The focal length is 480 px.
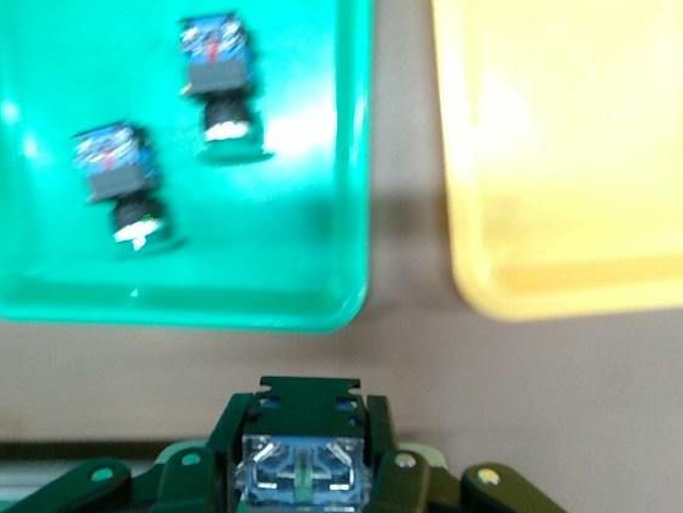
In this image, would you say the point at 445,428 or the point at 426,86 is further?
the point at 445,428

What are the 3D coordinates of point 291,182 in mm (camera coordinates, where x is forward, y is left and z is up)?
(297, 31, 46)

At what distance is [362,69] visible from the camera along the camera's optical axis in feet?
0.854

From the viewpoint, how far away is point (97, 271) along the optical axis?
0.316 metres

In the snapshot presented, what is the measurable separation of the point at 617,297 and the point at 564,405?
87 millimetres

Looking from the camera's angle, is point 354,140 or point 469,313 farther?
point 469,313

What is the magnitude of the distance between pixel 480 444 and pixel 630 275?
5.82 inches

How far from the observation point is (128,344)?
326 millimetres

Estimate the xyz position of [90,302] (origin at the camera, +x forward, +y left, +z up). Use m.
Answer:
(0.302, 0.160, -0.029)

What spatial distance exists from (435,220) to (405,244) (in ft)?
0.080

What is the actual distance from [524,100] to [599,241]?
9.8 centimetres

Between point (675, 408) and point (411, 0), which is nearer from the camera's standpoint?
point (411, 0)

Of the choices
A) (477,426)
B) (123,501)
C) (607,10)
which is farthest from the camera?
(477,426)

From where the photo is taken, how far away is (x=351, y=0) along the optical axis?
0.850 feet

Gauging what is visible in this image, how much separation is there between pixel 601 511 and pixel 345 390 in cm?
28.9

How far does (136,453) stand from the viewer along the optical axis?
0.341 metres

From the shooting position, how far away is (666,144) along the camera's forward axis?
0.277 meters

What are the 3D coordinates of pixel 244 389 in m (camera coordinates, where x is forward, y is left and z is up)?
(0.327, 0.067, -0.091)

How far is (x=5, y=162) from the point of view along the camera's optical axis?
303 mm

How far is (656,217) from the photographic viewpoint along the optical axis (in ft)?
0.939

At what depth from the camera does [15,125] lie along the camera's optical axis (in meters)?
0.300

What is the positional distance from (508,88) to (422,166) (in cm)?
6.7

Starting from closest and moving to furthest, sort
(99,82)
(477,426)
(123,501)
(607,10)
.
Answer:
(123,501)
(607,10)
(99,82)
(477,426)
